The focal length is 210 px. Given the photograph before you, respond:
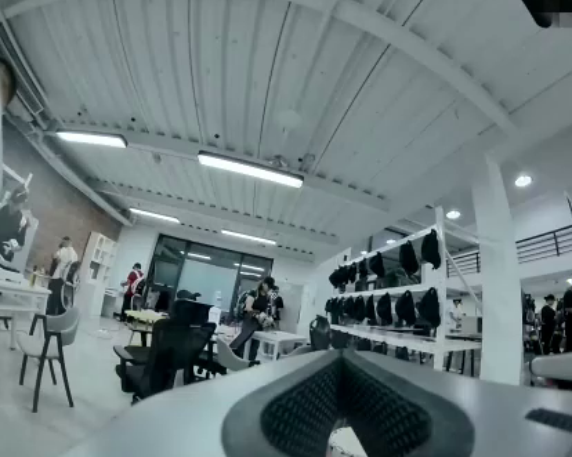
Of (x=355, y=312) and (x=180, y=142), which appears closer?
(x=355, y=312)

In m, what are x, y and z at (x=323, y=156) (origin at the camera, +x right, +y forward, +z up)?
(0.428, 2.405, 0.862)

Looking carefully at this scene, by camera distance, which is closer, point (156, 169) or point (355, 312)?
point (355, 312)

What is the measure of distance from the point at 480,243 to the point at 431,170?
1.143m

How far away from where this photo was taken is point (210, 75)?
1.706 metres

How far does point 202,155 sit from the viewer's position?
2.220 metres

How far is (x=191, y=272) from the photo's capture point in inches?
202.05

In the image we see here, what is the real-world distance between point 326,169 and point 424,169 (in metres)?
1.215

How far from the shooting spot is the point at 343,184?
2799 millimetres

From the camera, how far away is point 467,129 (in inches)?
55.66

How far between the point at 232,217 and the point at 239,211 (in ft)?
0.688

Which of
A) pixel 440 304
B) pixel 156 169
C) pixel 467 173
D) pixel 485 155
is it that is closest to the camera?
pixel 440 304

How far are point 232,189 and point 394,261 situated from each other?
2.776m

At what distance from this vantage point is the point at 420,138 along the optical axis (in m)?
1.743

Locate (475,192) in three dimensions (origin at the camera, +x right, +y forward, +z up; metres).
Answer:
(1.624, 1.346, 0.364)

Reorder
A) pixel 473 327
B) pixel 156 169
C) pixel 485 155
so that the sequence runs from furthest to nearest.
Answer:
pixel 156 169 > pixel 473 327 > pixel 485 155

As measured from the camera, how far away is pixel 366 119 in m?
1.772

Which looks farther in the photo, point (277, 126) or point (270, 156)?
point (270, 156)

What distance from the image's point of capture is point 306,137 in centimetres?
219.4

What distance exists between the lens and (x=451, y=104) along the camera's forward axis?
4.250 ft

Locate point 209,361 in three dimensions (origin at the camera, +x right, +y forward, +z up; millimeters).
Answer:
(-889, 2013, -1397)

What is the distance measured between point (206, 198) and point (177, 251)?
225.2cm

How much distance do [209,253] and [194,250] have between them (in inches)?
16.10
